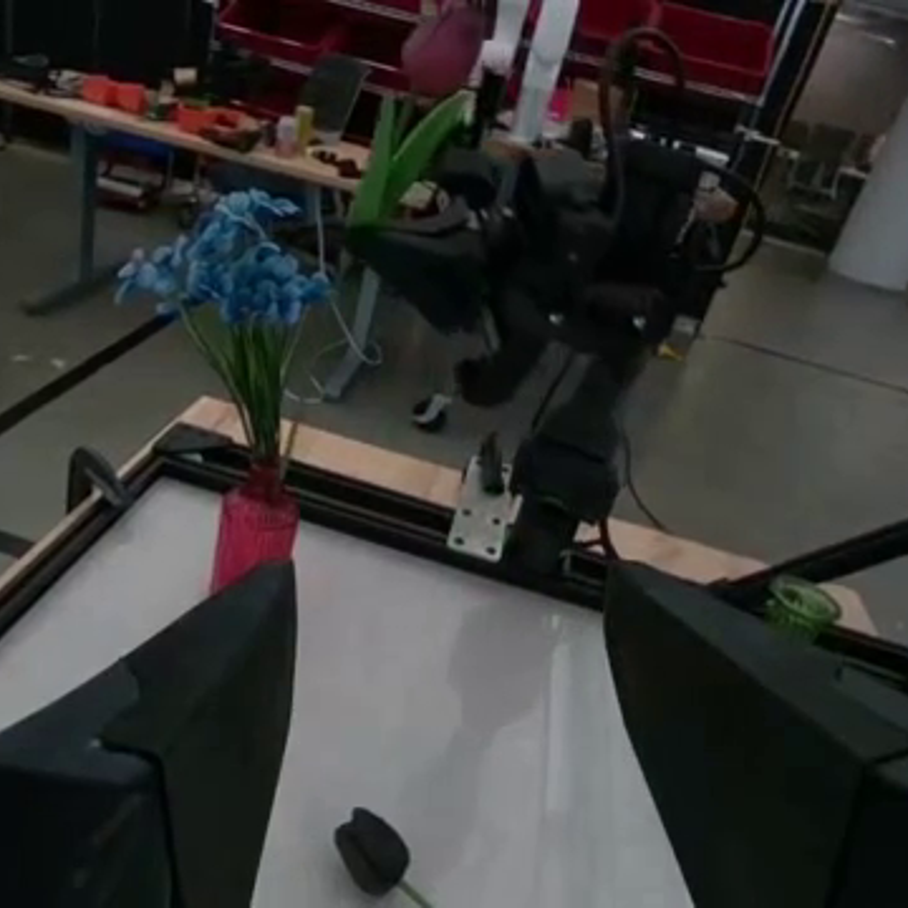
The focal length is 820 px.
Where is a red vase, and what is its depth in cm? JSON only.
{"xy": [261, 508], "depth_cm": 61.1}
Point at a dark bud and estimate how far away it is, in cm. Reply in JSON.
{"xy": [372, 846], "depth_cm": 46.2}
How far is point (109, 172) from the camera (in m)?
4.745
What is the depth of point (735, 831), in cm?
7.6
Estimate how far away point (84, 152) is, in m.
3.225
